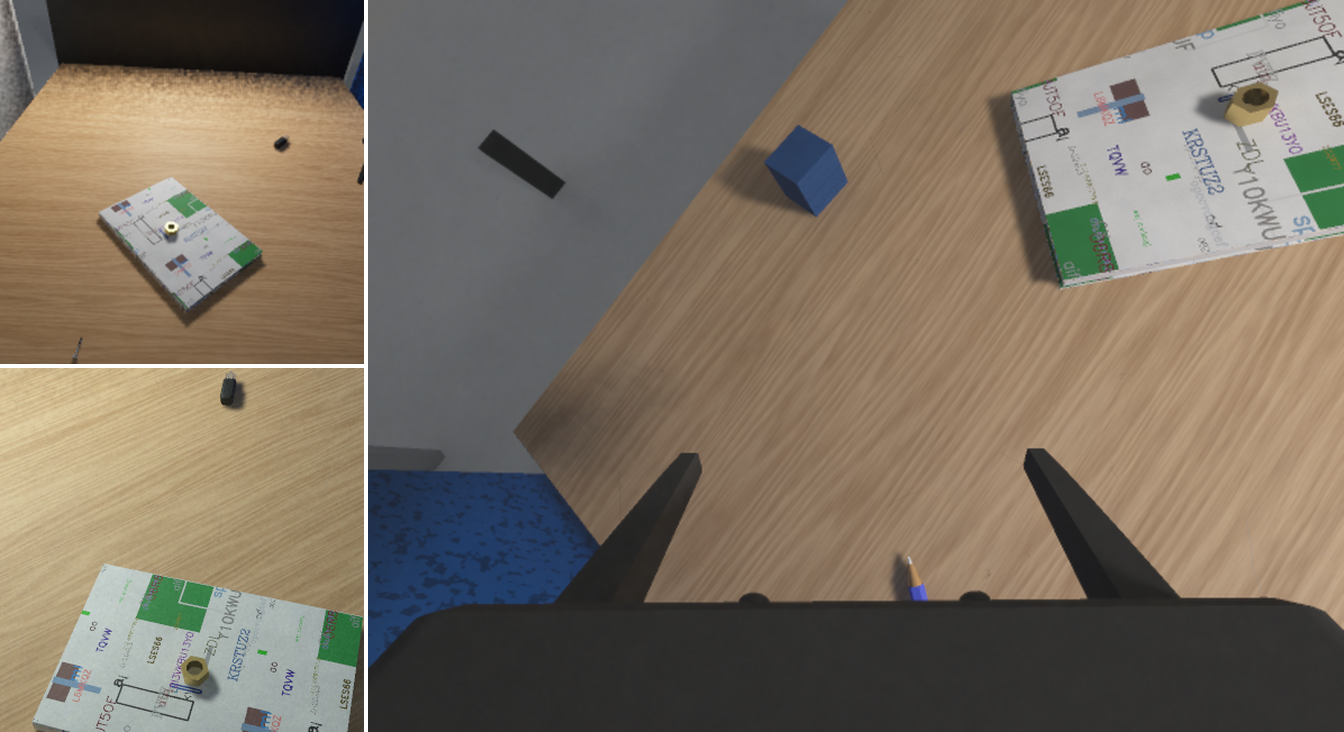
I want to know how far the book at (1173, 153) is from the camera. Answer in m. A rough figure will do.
approximately 0.24 meters
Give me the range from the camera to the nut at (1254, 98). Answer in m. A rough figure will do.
approximately 0.24 meters
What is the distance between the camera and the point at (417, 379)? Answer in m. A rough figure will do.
approximately 1.57 meters
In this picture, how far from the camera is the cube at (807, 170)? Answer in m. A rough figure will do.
approximately 0.29 meters
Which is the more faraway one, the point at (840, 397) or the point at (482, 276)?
the point at (482, 276)
